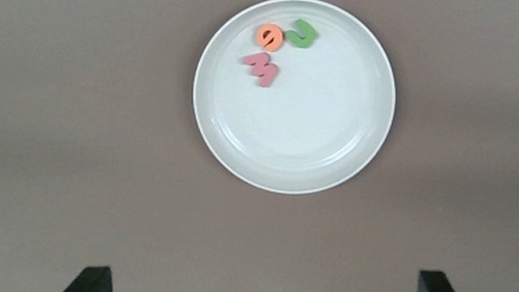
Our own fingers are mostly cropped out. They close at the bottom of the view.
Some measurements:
Suppose you drive the end effector forward by 20 centimeters. Would you still come up short of the beige plate seen at x=314, y=133? (Y/N)
=> Y
The beige plate seen at x=314, y=133 right of the gripper? (Y/N)
=> Y
